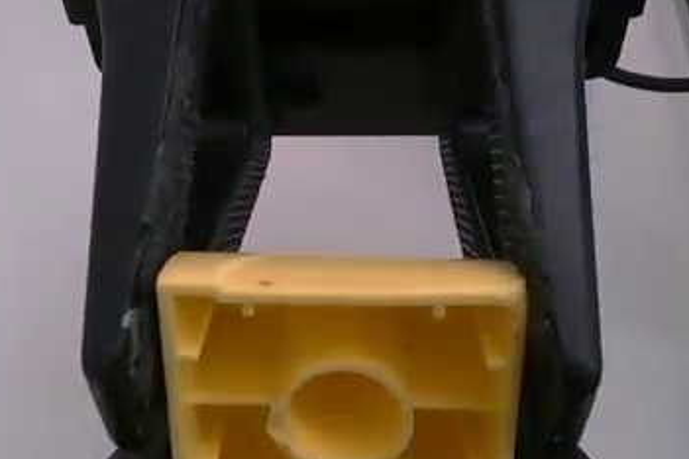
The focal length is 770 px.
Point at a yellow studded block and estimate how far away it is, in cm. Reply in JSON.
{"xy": [346, 389], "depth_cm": 7.3}
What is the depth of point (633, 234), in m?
0.497
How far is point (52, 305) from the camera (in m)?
0.343
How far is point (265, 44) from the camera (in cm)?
13.3
